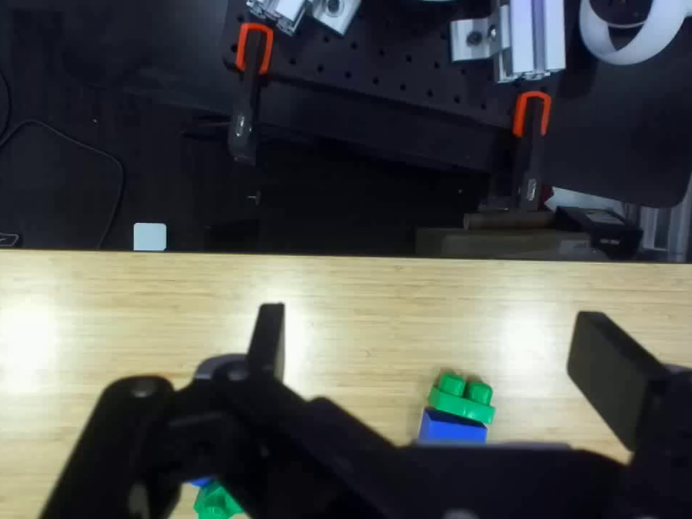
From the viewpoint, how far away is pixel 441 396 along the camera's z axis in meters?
0.551

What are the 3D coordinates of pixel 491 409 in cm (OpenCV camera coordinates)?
(15.3, 15.8, 55.8)

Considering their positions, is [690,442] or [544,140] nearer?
[690,442]

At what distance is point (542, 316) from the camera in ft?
1.909

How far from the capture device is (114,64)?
534 millimetres

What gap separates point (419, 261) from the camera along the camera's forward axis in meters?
0.567

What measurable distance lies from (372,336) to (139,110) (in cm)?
109.5

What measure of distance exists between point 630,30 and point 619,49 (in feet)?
0.072

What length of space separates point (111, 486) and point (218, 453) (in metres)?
0.035

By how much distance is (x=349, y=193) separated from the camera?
1424 millimetres

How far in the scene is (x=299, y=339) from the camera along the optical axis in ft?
1.864

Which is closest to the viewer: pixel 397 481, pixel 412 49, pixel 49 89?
pixel 397 481

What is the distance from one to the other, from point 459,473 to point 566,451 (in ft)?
0.096

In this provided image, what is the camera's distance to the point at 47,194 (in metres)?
1.396

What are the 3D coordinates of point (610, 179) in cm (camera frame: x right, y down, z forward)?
(28.3, -8.6, 57.1)

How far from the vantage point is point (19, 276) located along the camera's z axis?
54.1 cm

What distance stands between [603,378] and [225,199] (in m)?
1.345

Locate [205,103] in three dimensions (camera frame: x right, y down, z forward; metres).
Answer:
(-0.144, -0.161, 0.544)

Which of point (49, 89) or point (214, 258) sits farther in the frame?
point (49, 89)

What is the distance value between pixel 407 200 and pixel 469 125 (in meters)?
0.883

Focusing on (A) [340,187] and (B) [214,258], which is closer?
(B) [214,258]

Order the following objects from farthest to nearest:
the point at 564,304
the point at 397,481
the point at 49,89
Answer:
the point at 49,89 > the point at 564,304 > the point at 397,481

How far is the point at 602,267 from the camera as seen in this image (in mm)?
580
